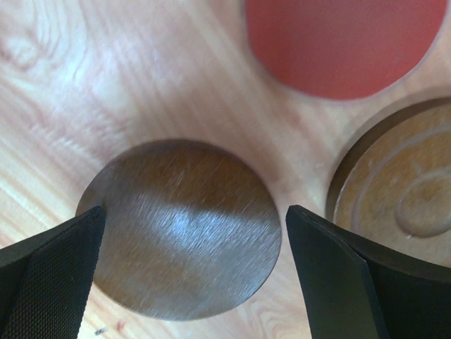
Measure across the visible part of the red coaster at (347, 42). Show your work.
True size ≈ 7.9 cm
Edges: (251, 50), (428, 50)
Size in the image = 428 − 251 = 177 px
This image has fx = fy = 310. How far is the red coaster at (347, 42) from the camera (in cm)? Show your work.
Distance from the camera = focal length × true size ÷ size in the image = 310 × 7.9 ÷ 177 = 13.8 cm
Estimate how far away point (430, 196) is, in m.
0.158
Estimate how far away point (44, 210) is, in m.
0.165
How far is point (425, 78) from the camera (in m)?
0.141
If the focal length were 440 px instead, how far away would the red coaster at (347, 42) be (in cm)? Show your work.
Distance from the camera = focal length × true size ÷ size in the image = 440 × 7.9 ÷ 177 = 19.6 cm
